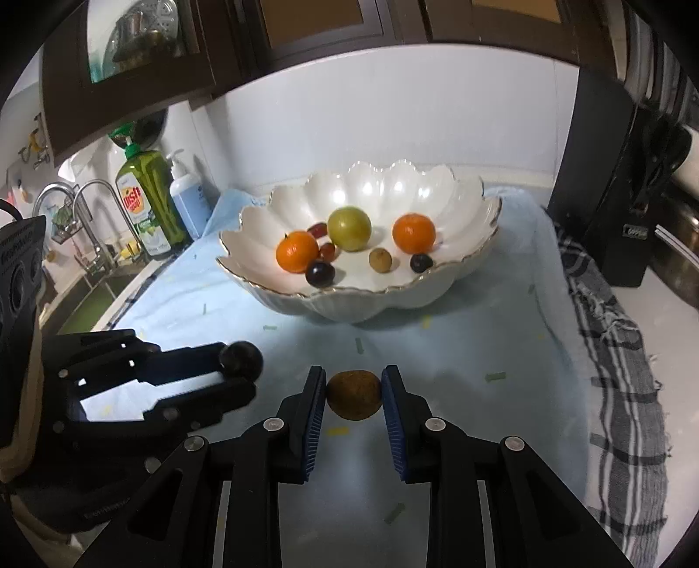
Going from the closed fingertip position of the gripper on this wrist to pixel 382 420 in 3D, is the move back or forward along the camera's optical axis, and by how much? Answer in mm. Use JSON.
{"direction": "forward", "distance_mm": 23}

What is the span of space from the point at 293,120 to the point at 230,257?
9.81 inches

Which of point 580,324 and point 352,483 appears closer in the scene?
point 352,483

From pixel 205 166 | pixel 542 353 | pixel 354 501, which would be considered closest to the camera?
pixel 354 501

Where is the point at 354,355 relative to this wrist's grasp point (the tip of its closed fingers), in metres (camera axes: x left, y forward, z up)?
(0.000, 0.064, -0.003)

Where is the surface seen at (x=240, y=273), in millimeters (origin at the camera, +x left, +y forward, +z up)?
(96, 216, 23)

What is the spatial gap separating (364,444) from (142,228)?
0.525m

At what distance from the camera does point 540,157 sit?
0.914 ft

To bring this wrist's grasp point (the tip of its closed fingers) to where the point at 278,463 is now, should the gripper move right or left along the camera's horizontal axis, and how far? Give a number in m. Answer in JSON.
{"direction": "left", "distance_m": 0.022}

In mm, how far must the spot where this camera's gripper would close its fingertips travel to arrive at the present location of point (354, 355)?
64

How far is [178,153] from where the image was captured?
349 millimetres

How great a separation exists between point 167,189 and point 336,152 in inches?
12.39

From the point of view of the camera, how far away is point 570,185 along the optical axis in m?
0.223

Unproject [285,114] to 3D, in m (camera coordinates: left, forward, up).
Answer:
(0.102, 0.324, 0.278)

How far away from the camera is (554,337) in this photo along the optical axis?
161 millimetres

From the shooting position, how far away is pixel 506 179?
12.27 inches

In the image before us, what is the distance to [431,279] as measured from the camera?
0.154m

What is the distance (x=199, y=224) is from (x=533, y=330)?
1.684ft

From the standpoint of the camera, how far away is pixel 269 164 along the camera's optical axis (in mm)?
390

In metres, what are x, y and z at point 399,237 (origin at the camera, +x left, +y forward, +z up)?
(-0.045, 0.259, 0.062)

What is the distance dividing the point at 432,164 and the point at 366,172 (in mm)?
96

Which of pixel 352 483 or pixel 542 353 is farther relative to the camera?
pixel 542 353

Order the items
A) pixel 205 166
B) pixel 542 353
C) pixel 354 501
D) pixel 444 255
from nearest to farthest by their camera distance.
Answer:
pixel 354 501 → pixel 542 353 → pixel 444 255 → pixel 205 166

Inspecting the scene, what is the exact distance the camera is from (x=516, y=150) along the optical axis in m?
0.287

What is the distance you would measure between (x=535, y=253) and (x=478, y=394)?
0.179m

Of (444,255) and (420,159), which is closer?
(444,255)

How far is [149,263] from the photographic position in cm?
45.7
